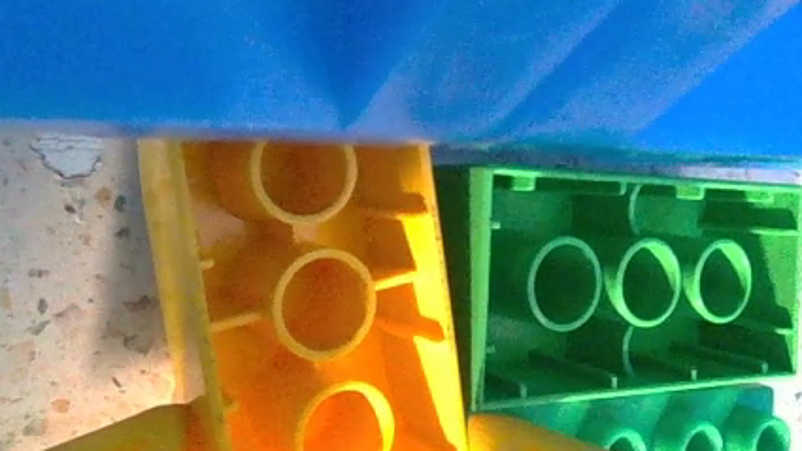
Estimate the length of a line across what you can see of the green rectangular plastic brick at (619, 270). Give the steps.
Actual size ≈ 3.1 cm
Edges: (619, 176), (619, 395)
Apparent size = 395 - 176 = 219 px
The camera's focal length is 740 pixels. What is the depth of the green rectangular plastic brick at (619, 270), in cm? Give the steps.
Distance from the camera = focal length * actual size / apparent size = 740 * 3.1 / 219 = 10.5 cm
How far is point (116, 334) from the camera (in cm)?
9.7
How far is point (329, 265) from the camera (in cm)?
8.5
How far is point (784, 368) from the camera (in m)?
0.12
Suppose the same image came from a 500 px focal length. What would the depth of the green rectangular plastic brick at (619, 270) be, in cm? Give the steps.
Distance from the camera = focal length * actual size / apparent size = 500 * 3.1 / 219 = 7.1 cm
